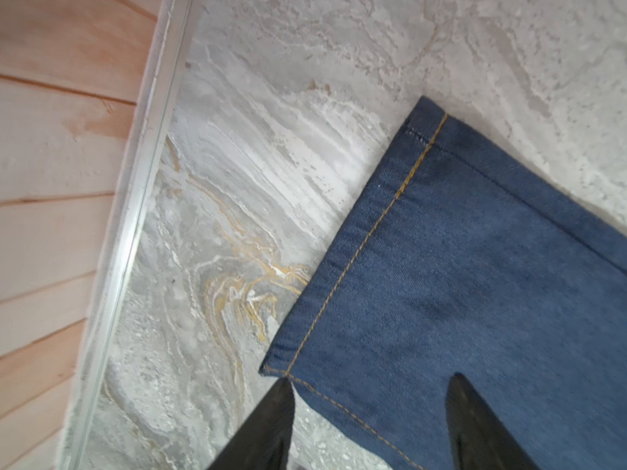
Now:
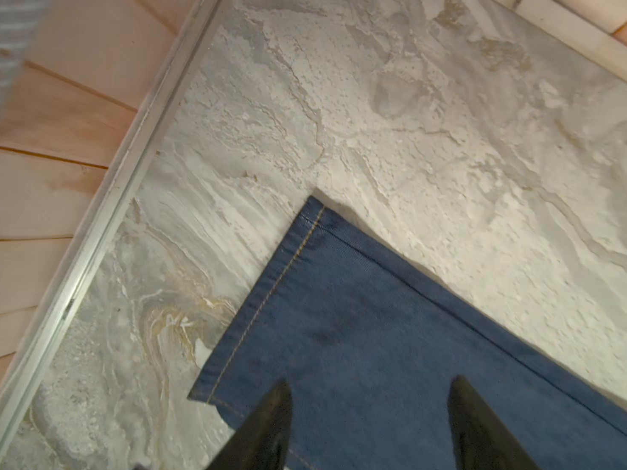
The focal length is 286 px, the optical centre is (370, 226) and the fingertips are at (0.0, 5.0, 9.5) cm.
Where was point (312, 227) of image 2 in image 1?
[426, 149]
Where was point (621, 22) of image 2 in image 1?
out of view
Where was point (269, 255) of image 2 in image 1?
[353, 204]
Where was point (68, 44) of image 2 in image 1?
out of view
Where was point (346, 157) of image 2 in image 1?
[476, 37]
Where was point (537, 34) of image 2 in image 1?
out of view
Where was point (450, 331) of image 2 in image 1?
out of view
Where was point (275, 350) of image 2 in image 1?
[366, 322]
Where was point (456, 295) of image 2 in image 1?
out of view
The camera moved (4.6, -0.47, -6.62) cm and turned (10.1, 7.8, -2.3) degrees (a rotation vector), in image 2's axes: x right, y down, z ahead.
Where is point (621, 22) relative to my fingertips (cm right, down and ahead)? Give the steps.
Same point in image 1: out of view, so can't triangulate
Depth by eye ≈ 18.0 cm
Right of the camera ≈ 15.9 cm
Down from the camera ≈ -12.1 cm
From the fingertips = (right, down, depth) - fingertips = (15.9, -12.1, 18.0) - (0.0, 5.0, 9.5) = (15.9, -17.1, 8.5) cm
Between the fingers? no
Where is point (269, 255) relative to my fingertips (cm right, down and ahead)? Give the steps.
Same point in image 1: (353, 204)
Lens distortion: small
Without the rotation = (353, 204) rotated by (-10.1, -7.8, 2.3) degrees = (313, 253)
Parallax in x = 313 - 269 = 44 px
Pixels from centre = 313 - 370 = -57 px
Depth = (focal length × move right - pixels from centre × move ahead) / parallax = (286 × 4.6 - (-57) × (-6.62)) / 44 = (1315.6 - 377.34) / 44 = 938.26 / 44 = 21.3 cm
Right of the camera ≈ -7.5 cm
Down from the camera ≈ 2.0 cm
From the fingertips = (right, down, depth) - fingertips = (-7.5, 2.0, 21.3) - (0.0, 5.0, 9.5) = (-7.5, -3.0, 11.8) cm
Between the fingers? no
